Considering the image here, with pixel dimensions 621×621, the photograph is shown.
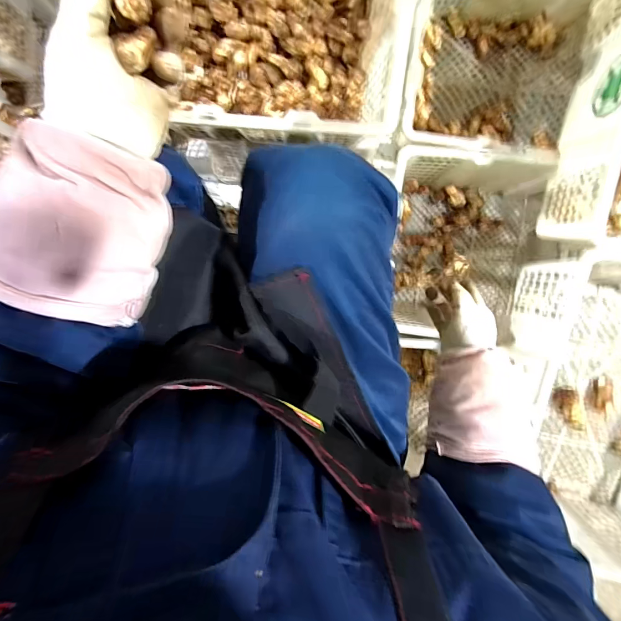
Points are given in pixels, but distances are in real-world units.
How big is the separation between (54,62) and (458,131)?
0.789 m

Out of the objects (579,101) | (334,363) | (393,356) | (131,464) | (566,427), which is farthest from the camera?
(566,427)

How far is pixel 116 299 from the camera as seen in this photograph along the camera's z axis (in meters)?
0.241

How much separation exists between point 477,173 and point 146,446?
853 mm

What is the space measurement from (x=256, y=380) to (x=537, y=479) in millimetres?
314

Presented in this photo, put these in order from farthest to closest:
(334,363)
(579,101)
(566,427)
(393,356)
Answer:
(566,427) > (579,101) > (393,356) > (334,363)

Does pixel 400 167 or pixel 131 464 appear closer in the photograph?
pixel 131 464

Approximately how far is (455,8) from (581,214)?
53.7 centimetres

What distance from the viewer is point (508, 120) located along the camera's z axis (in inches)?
30.32

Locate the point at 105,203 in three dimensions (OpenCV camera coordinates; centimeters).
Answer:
(-13.8, -7.2, 20.9)

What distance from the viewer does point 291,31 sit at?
1.533 feet

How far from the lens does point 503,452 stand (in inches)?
15.40

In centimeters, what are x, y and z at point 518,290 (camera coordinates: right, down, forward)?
(38.5, -4.2, 67.0)

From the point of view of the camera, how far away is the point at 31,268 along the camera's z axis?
0.199 metres

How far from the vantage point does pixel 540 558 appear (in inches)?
11.64

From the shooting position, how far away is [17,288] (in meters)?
0.203

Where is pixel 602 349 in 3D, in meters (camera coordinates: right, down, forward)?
(0.548, 0.068, 0.701)

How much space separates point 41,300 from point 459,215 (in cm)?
79.7

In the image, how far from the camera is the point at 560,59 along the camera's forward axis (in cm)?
75.8

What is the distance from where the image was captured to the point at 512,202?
2.679 ft

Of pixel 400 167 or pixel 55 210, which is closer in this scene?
pixel 55 210

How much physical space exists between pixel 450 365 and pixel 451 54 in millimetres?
711
